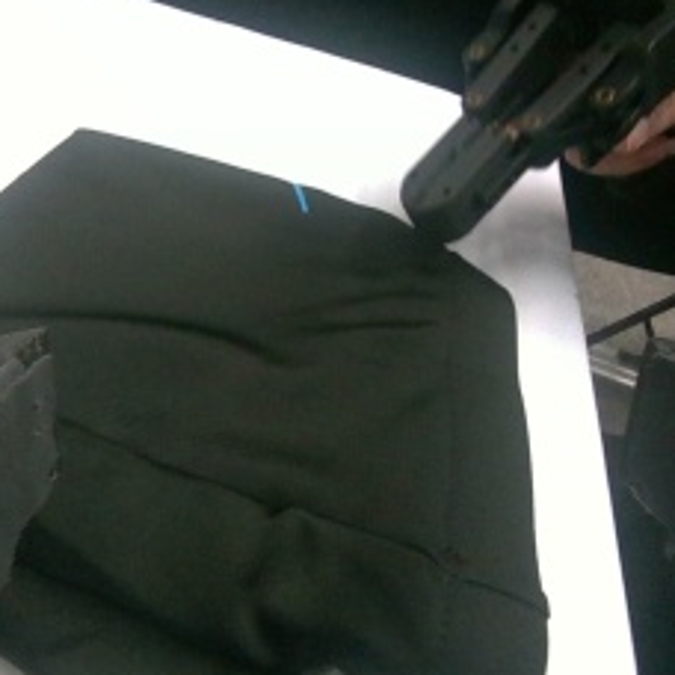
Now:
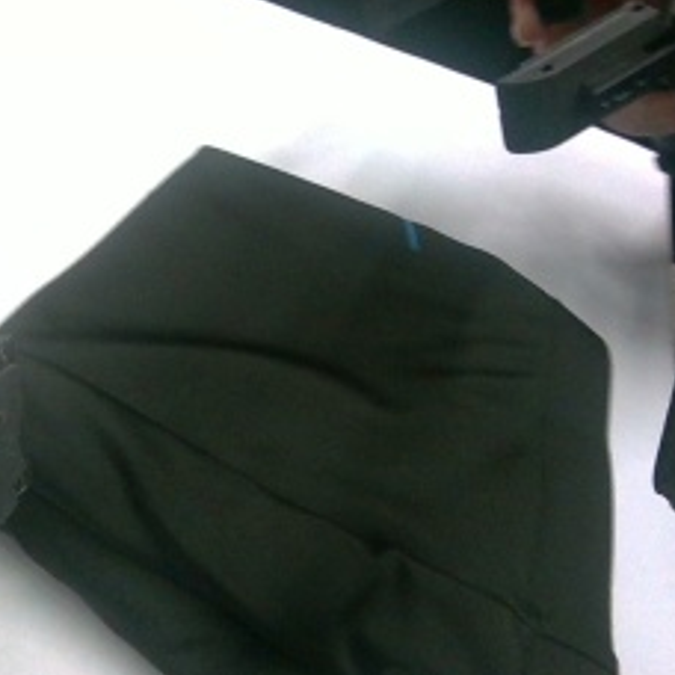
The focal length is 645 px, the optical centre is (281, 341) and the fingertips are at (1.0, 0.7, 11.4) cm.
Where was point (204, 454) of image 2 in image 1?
[74, 426]
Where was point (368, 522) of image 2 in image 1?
[263, 481]
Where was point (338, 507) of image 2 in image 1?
[228, 469]
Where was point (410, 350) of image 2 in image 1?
[305, 308]
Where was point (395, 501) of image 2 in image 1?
[293, 457]
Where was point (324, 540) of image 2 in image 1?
[212, 504]
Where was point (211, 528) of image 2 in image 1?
[83, 505]
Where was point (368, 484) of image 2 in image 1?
[263, 442]
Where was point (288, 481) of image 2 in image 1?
[172, 447]
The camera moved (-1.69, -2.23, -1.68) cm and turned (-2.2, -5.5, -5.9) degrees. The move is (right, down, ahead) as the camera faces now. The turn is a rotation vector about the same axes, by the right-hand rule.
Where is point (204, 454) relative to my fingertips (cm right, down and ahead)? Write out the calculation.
Same point in image 1: (74, 426)
Lens distortion: small
Without the rotation = (74, 426) rotated by (2.2, 5.5, 5.9) degrees = (135, 381)
Parallax in y = 381 - 454 = -73 px
Pixels from centre = 381 - 341 = 40 px
Depth = (focal length × move down - pixels from centre × move ahead) / parallax = (645 × (-2.23) - 40 × (-1.68)) / (-73) = (-1438.35 - (-67.2)) / (-73) = -1371.15 / (-73) = 18.8 cm
Right of the camera = (x - centre x) × depth / focal length = (204 - 281) × 18.8 / 645 = -2.2 cm
Down from the camera = (y - centre y) × depth / focal length = (454 - 341) × 18.8 / 645 = 3.3 cm
Offset = (right, down, depth) - fingertips = (-2.2, 3.3, 18.8) - (1.0, 0.7, 11.4) = (-3.2, 2.6, 7.4) cm
Between the fingers? no
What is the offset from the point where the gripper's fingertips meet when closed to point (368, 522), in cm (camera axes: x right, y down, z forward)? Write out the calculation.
Same point in image 1: (263, 481)
Lens distortion: small
Without the rotation = (263, 481) rotated by (2.2, 5.5, 5.9) degrees = (312, 456)
Parallax in y = 456 - 522 = -66 px
Pixels from centre = 456 - 341 = 115 px
Depth = (focal length × move down - pixels from centre × move ahead) / parallax = (645 × (-2.23) - 115 × (-1.68)) / (-66) = (-1438.35 - (-193.2)) / (-66) = -1245.15 / (-66) = 18.9 cm
Right of the camera = (x - centre x) × depth / focal length = (368 - 281) × 18.9 / 645 = 2.5 cm
Down from the camera = (y - centre y) × depth / focal length = (522 - 341) × 18.9 / 645 = 5.3 cm
Offset = (right, down, depth) - fingertips = (2.5, 5.3, 18.9) - (1.0, 0.7, 11.4) = (1.5, 4.6, 7.5) cm
Between the fingers? no
